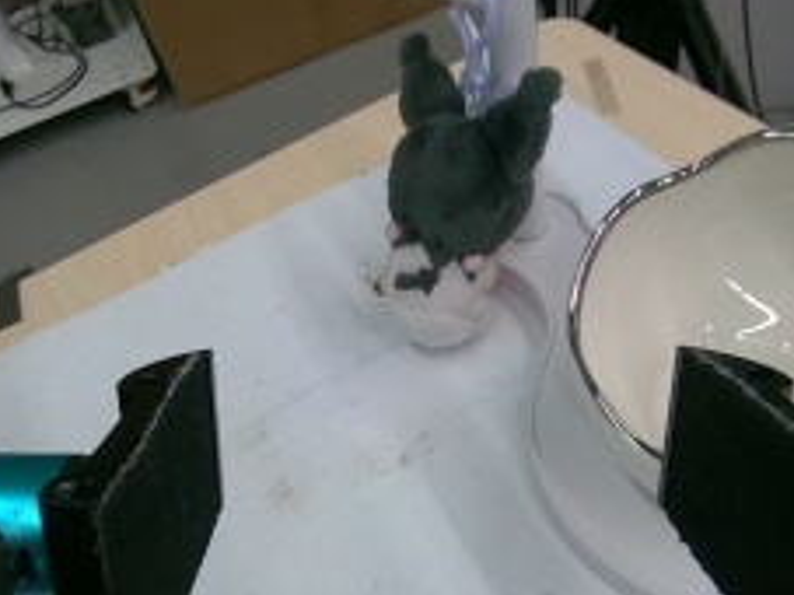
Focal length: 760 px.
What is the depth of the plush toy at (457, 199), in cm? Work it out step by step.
Actual span ≈ 5.8 cm
Edges: (391, 182), (523, 216)
Span in the image = √((523 - 391)² + (216 - 182)²) = 136 px
Depth = focal length · actual span / span in the image = 760 · 5.8 / 136 = 32.4 cm
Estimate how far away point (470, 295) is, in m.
0.34
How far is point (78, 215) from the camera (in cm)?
163.7
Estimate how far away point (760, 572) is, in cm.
8.6
